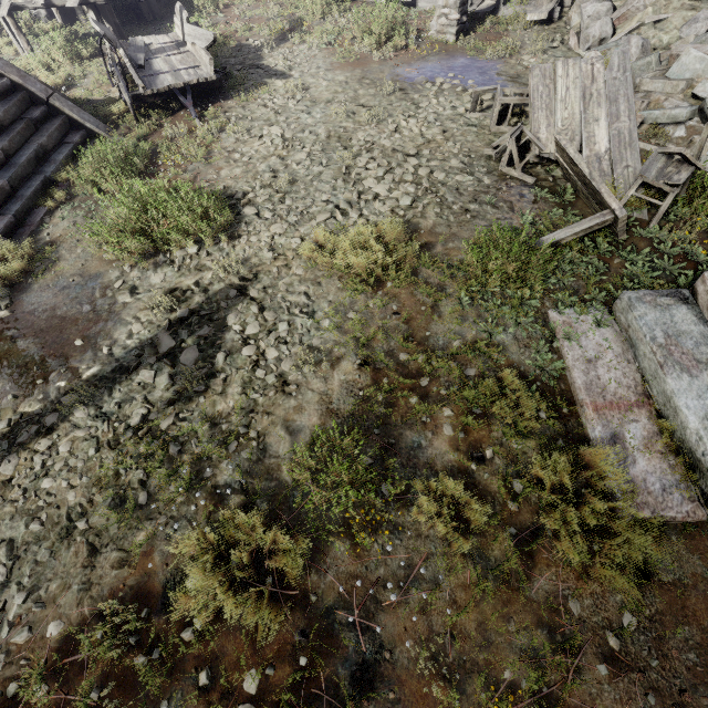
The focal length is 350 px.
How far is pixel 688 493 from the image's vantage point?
10.5ft

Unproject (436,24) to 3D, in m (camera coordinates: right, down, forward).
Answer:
(2.13, -8.50, 9.14)

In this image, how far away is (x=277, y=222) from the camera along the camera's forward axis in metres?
5.63

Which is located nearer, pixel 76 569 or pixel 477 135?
pixel 76 569

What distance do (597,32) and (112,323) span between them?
11.5 m

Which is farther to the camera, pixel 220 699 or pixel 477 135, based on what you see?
pixel 477 135

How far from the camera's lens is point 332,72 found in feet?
28.3

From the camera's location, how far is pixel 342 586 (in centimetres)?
304

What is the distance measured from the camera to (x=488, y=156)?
630 cm

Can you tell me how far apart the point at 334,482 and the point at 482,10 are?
43.4 feet

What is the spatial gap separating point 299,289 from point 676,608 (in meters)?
4.97

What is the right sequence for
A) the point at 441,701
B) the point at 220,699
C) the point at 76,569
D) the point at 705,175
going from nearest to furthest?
1. the point at 220,699
2. the point at 441,701
3. the point at 76,569
4. the point at 705,175

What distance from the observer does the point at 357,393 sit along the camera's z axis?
3.96m

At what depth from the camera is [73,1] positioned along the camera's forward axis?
909 centimetres

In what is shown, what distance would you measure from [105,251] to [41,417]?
100 inches

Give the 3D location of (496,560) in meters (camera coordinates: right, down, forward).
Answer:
(1.30, 1.89, 3.23)

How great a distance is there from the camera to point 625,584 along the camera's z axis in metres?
2.96

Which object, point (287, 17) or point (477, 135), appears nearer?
point (477, 135)

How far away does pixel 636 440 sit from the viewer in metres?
3.50

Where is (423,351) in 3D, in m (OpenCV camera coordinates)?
(0.82, -0.03, 4.21)

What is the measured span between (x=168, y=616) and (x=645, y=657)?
3.96 meters

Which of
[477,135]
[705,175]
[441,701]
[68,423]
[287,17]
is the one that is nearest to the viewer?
[441,701]

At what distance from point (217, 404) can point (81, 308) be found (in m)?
2.68
